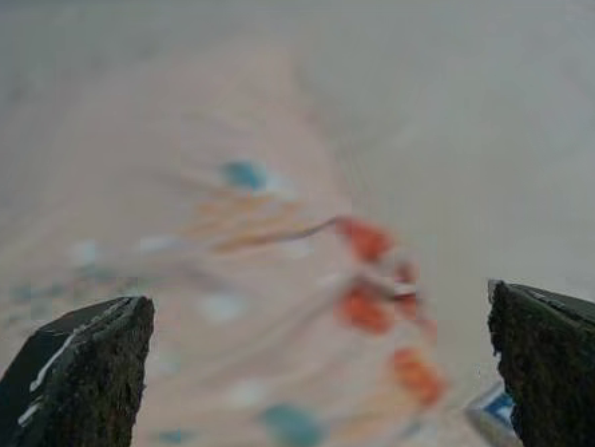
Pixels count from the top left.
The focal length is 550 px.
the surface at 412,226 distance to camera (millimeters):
536
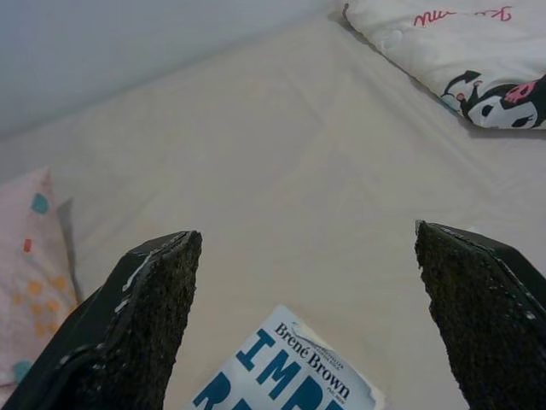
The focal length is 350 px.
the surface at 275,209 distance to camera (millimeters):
487
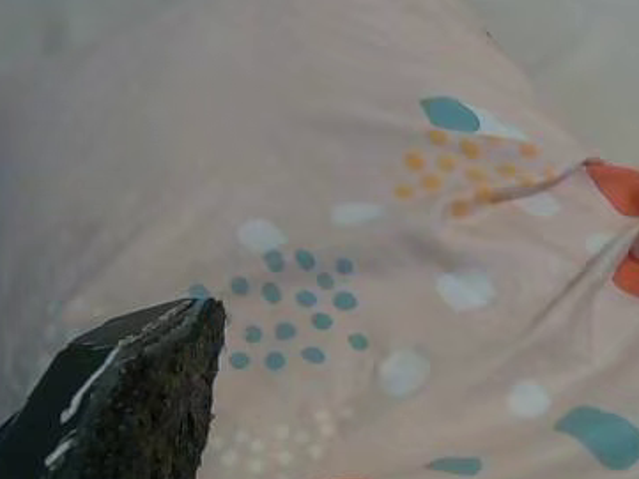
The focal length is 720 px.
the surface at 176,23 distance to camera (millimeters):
404
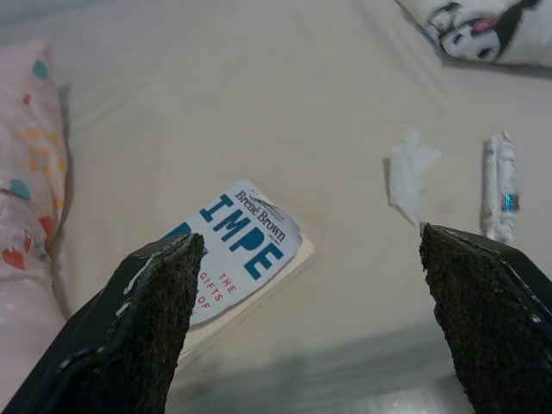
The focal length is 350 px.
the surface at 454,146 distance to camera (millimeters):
446
